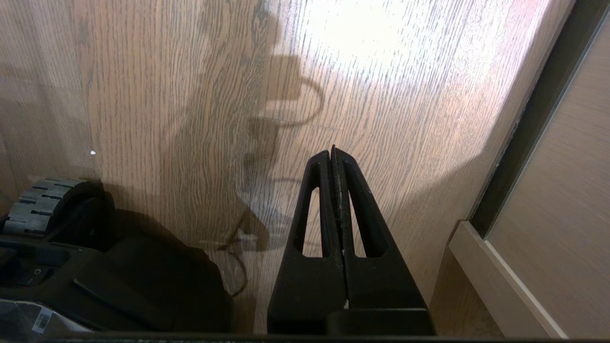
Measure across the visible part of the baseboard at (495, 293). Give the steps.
Real size ≈ 6.2 cm
Endpoints: (483, 304), (517, 276)
Size in the image = √((517 - 483)² + (304 - 276)²) = 44 px
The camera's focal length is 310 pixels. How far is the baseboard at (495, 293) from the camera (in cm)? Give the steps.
Distance = focal length × real size / size in the image = 310 × 6.2 / 44 = 43.7 cm
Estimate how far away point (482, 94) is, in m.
0.452
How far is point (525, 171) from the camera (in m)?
0.419
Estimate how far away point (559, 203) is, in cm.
36.0
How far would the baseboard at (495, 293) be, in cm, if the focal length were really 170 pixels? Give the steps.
Distance = focal length × real size / size in the image = 170 × 6.2 / 44 = 24.0 cm
